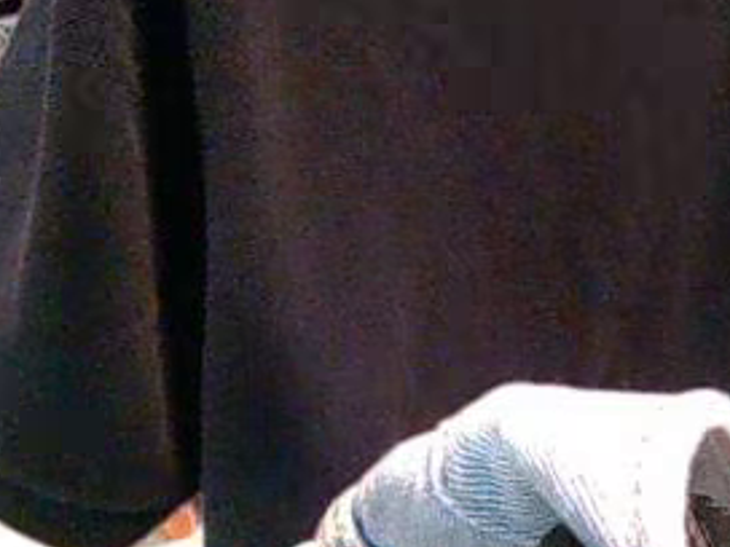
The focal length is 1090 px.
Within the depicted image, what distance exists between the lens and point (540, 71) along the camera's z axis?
332 millimetres

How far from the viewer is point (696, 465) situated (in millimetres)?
91

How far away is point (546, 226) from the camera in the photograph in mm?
359

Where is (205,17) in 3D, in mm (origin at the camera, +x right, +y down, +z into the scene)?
(-43, -70, 319)

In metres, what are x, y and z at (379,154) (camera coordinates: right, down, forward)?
(0.006, -0.036, 0.342)

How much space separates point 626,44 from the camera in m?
0.326

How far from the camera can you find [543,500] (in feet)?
0.301

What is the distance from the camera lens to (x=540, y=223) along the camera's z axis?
0.359 meters

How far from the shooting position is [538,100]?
33.7 centimetres

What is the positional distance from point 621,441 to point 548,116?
0.871 ft

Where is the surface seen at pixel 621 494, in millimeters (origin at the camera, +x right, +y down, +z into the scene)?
(20, 17, 80)

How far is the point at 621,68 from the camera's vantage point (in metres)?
0.330

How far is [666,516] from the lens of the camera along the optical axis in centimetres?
7.8
